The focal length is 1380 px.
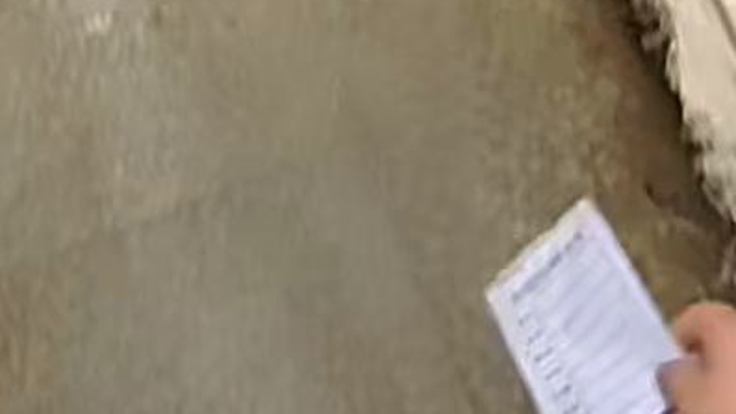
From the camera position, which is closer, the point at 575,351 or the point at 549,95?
the point at 575,351

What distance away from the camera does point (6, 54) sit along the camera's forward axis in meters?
1.518

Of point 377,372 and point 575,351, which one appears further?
point 377,372

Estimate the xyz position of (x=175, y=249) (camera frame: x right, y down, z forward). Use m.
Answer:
(-0.208, 0.046, 1.493)

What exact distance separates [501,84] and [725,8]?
1.697ft

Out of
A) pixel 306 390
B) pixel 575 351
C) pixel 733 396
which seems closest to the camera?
pixel 733 396

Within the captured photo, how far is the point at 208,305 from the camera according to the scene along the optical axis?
4.867 feet

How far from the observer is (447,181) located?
59.75 inches

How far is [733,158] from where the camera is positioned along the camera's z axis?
1066mm

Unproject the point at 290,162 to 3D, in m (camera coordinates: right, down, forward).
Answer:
(-0.086, -0.049, 1.523)

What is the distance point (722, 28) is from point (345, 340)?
23.46 inches

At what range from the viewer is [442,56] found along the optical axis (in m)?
1.544

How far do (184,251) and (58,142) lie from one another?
0.184 meters

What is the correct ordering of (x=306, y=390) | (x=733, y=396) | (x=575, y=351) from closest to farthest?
(x=733, y=396) → (x=575, y=351) → (x=306, y=390)

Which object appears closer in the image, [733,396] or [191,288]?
[733,396]

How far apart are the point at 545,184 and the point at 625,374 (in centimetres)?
79.8

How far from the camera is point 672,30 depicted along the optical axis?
1065 mm

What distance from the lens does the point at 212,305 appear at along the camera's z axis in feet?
4.868

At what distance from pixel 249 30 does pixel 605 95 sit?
40.8 cm

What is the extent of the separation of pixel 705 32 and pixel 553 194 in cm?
48.1

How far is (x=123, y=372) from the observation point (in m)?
1.464

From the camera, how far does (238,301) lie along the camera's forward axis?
148.7 cm

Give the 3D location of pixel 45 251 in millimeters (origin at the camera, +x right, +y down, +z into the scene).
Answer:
(-345, 47, 1475)
